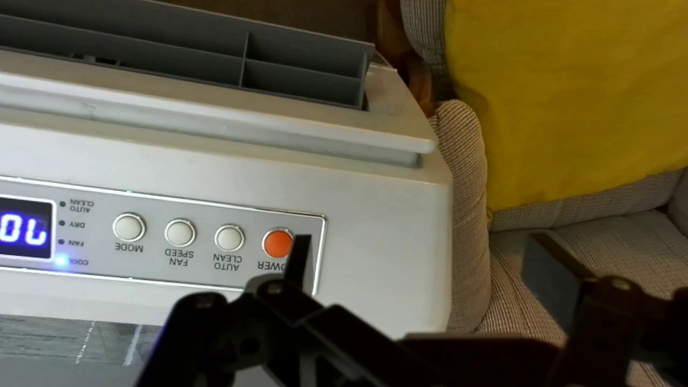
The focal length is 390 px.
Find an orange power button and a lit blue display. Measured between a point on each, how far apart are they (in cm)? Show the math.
Orange power button: pixel (278, 244), depth ≈ 22.1 cm
Lit blue display: pixel (24, 228), depth ≈ 20.2 cm
Offset in the image plane ≈ 12.7 cm
Depth offset = 22.1 − 20.2 = 1.9 cm
Total distance = √(offset in the image plane² + depth offset²) = √(12.7² + 1.9²) = 12.8 cm
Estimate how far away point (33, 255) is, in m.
0.205
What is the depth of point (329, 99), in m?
0.275
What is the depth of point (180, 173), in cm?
20.8
